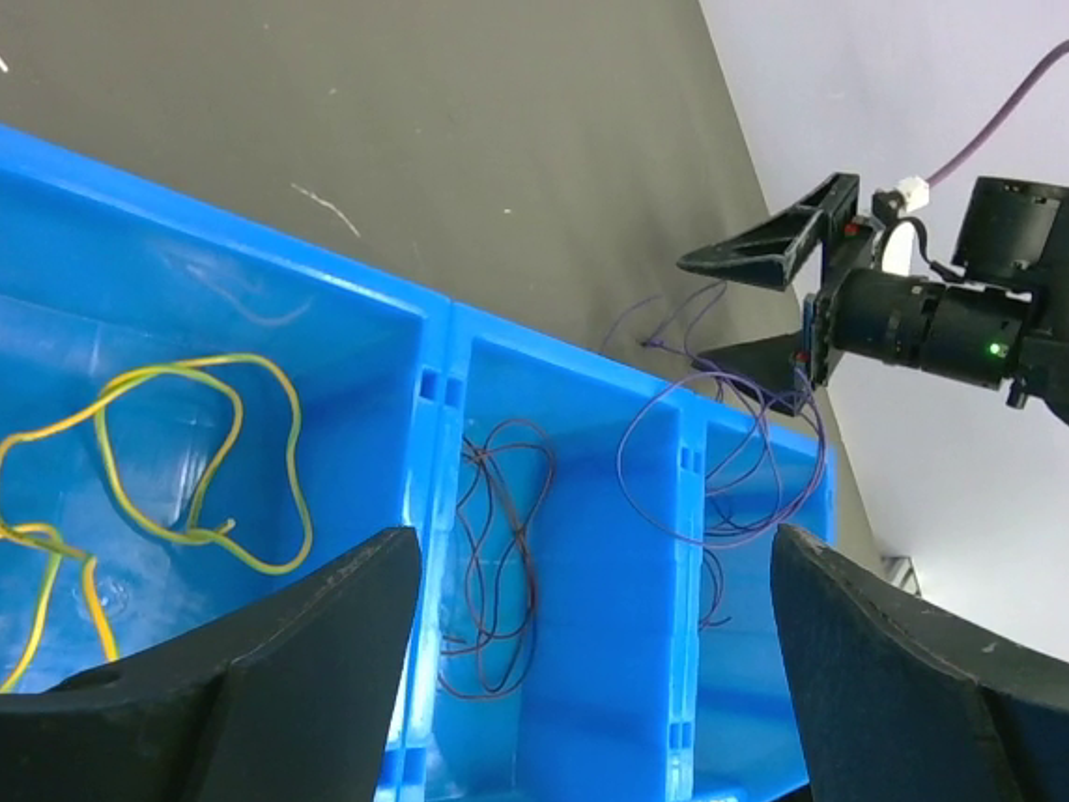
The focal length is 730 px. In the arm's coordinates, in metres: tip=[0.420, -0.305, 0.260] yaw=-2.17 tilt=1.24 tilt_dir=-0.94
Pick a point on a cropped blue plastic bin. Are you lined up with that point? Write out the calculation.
Cropped blue plastic bin: pixel (109, 272)
Spot straight below the gripper: (225, 583)
Offset right in the picture ≈ -0.068 m
Offset up in the picture ≈ 0.100 m
Picture right, in the arm's axes = (cos(yaw), sin(yaw)) = (cos(-2.17), sin(-2.17)) = (-0.564, -0.826)
Picture up, in the arm's axes = (-sin(yaw), cos(yaw)) = (0.826, -0.564)
Move = offset right × picture right + offset up × picture up = -0.068 × (-0.564, -0.826) + 0.100 × (0.826, -0.564) = (0.121, 0.000) m
Target = tip + move = (0.420, -0.305) + (0.121, 0.000) = (0.541, -0.305) m
Length of the move = √(0.121² + 0.000²) = 0.121 m
Lined up (within 0.02 m)? 0.121 ≥ 0.02, so no
